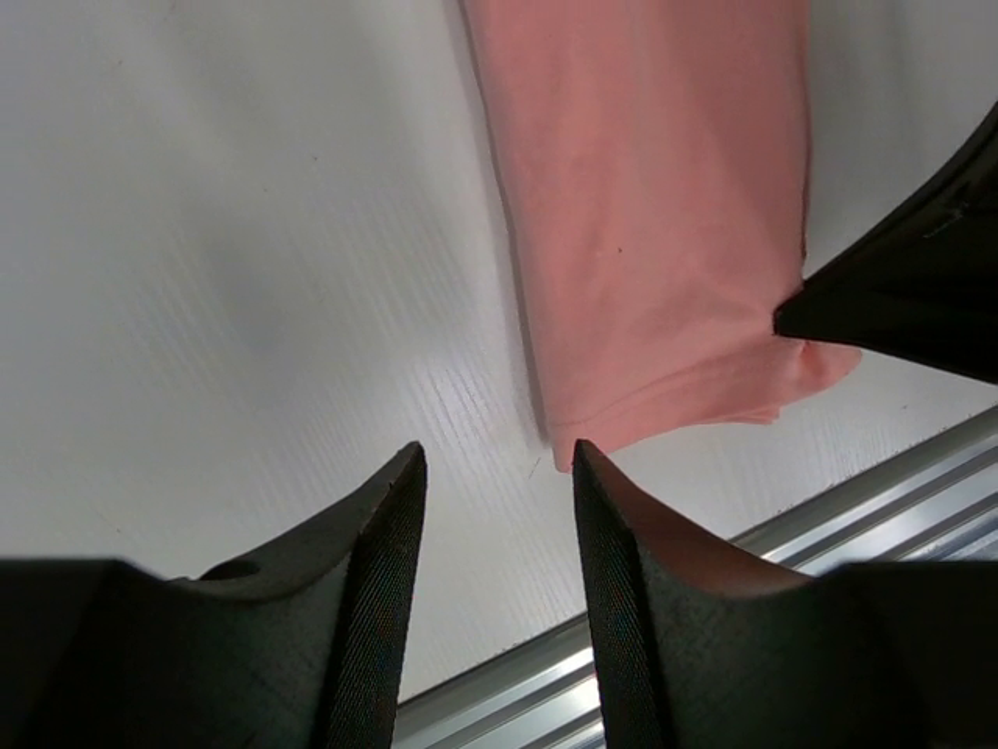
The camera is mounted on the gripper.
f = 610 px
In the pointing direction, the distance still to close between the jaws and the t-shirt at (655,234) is 107 mm.
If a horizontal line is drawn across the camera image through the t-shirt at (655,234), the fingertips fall below it.
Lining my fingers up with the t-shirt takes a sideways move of 65 mm to the right.
